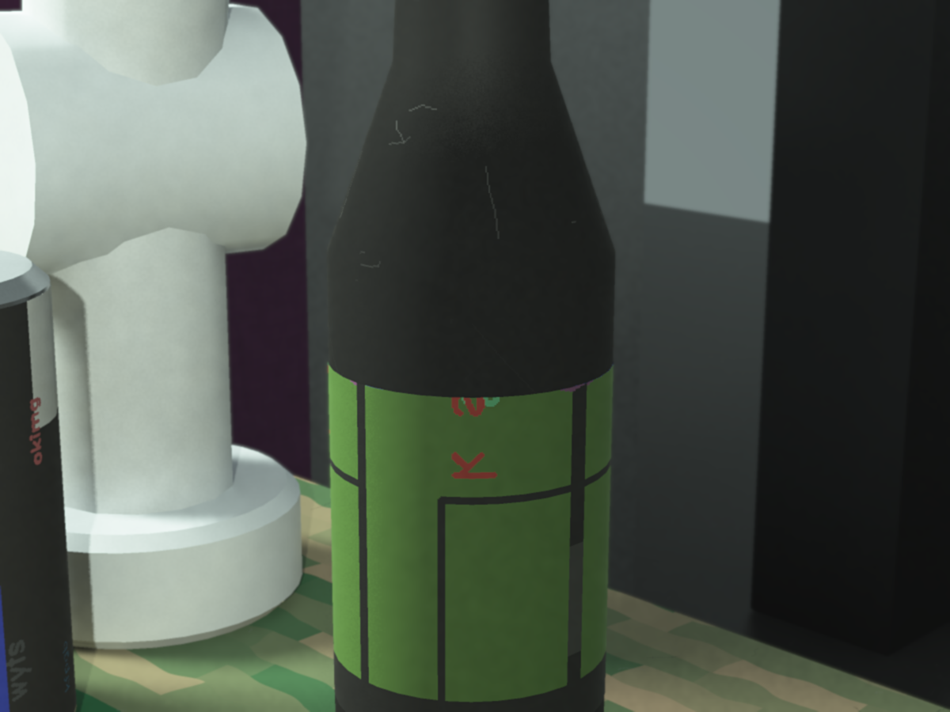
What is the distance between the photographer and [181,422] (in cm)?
49.8

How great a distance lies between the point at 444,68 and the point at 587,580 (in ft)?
0.358

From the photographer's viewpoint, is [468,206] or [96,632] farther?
[96,632]

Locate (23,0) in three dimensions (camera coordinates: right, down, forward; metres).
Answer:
(-0.125, -0.099, 0.475)

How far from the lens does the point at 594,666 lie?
365 mm

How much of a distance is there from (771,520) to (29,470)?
215.7 cm

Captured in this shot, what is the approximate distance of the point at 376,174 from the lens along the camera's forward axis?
0.338 m

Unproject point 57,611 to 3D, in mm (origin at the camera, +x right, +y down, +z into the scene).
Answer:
(-104, 64, 428)

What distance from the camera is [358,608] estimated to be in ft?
1.169

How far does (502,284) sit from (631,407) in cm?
171.5

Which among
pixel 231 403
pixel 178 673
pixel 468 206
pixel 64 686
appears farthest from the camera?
pixel 231 403

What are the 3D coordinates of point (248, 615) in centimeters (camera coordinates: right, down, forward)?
(-6.6, 7.6, 50.4)

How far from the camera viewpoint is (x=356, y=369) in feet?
1.124

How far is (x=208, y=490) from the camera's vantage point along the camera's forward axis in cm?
51.1

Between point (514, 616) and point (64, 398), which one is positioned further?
point (64, 398)

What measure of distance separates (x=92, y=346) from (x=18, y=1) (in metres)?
0.898

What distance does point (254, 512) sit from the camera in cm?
50.3

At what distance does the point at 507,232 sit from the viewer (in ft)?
1.079

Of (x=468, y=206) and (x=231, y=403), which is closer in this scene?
(x=468, y=206)

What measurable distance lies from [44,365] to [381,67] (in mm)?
1268

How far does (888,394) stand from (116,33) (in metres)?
1.969

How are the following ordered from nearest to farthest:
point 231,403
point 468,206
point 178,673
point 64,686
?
point 468,206, point 64,686, point 178,673, point 231,403

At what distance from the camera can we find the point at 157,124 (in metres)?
0.466
